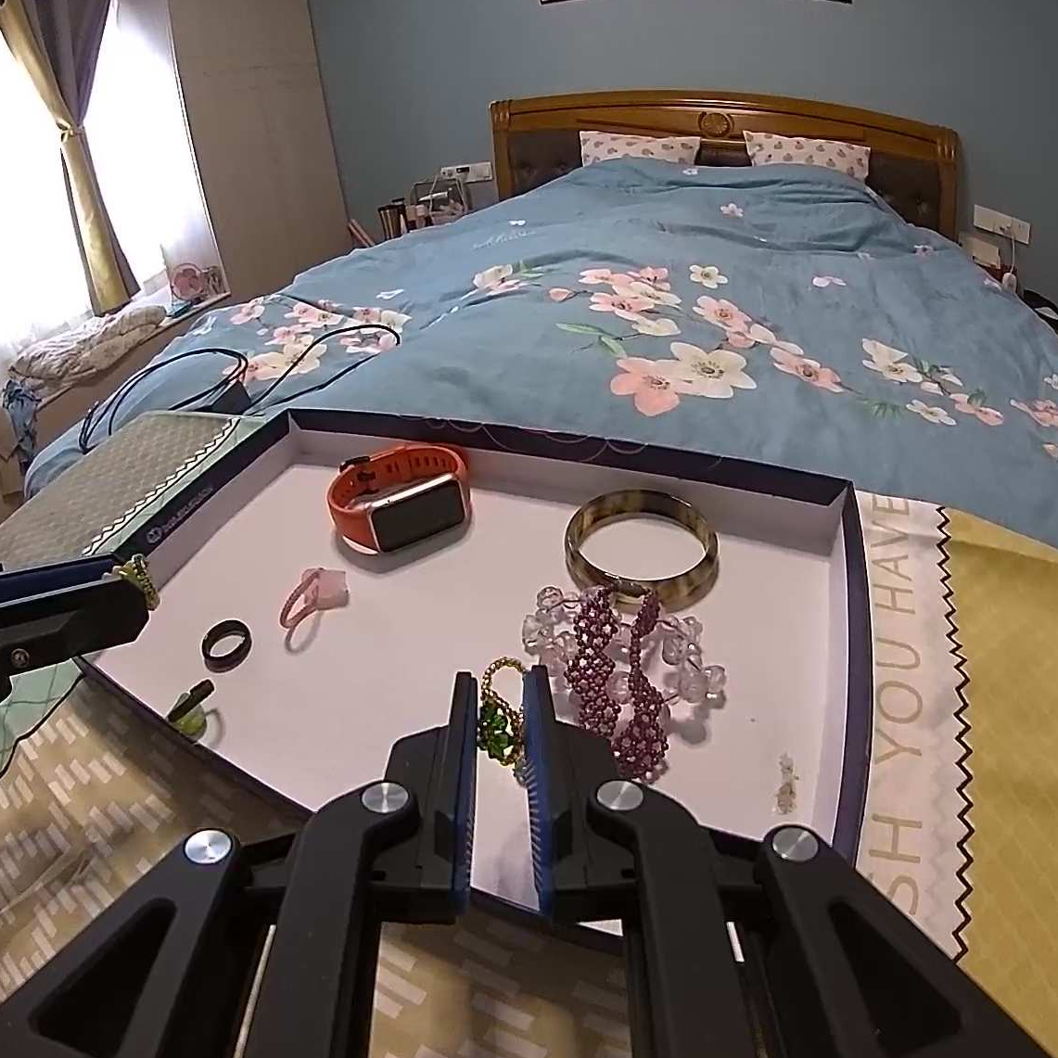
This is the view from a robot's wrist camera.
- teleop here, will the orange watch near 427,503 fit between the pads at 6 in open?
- yep
